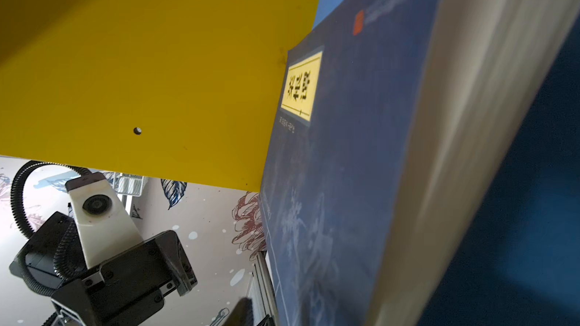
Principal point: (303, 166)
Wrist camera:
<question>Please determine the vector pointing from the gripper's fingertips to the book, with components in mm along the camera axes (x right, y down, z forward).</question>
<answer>18, -77, -19</answer>
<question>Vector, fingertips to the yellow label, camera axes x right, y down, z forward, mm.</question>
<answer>3, -101, 57</answer>
